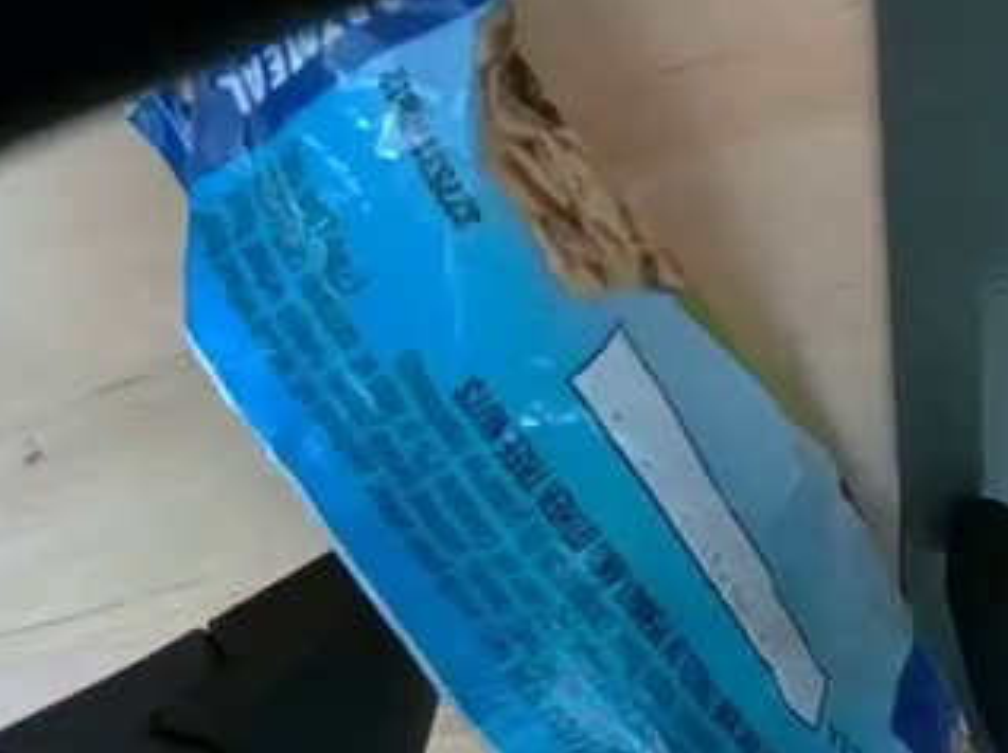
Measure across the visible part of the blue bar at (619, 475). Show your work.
Physical size ~ 3.5 cm
Edges: (397, 631), (759, 378)
Apparent size = sqrt((759 - 397)**2 + (631 - 378)**2) = 442 px
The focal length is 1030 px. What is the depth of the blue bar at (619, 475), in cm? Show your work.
Distance = focal length * physical size / apparent size = 1030 * 3.5 / 442 = 8.2 cm
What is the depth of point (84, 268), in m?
0.092
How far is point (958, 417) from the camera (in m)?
0.107
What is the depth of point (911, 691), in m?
0.105
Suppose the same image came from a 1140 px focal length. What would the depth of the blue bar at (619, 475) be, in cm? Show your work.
Distance = focal length * physical size / apparent size = 1140 * 3.5 / 442 = 9.0 cm
